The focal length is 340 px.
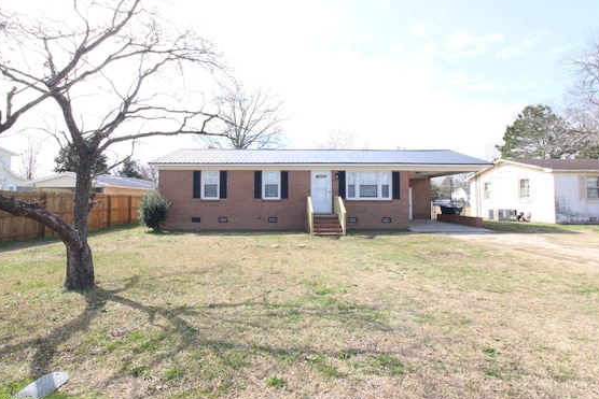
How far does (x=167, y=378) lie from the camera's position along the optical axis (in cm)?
287

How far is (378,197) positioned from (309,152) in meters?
4.60

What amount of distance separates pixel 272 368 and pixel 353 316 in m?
1.58

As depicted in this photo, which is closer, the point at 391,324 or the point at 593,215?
the point at 391,324

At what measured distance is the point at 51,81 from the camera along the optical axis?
4892 mm

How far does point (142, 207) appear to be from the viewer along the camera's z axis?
46.2ft

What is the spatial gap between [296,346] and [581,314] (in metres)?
3.79

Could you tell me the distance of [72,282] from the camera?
5347 mm

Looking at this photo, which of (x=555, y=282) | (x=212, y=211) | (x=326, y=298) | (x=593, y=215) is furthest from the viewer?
(x=593, y=215)

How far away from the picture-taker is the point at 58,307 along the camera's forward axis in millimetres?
4573

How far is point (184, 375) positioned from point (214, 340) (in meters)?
0.68

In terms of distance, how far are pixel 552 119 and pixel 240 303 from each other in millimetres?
41090

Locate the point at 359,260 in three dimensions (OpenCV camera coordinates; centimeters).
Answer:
(140, 146, 806)

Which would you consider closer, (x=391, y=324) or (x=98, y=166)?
(x=391, y=324)

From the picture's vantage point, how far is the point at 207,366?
3.07 metres

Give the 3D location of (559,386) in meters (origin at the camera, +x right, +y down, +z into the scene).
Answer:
(2.10, 1.52, 2.83)

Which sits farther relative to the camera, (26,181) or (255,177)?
(26,181)

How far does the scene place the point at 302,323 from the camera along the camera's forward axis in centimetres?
409

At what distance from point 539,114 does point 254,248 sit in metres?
38.9

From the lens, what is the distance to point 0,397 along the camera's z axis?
8.12ft

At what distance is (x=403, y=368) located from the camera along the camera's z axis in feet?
10.1

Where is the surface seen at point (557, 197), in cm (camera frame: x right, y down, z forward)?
(1376, -12, 1856)

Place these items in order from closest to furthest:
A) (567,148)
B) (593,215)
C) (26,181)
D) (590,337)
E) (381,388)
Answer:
(381,388) < (590,337) < (593,215) < (26,181) < (567,148)
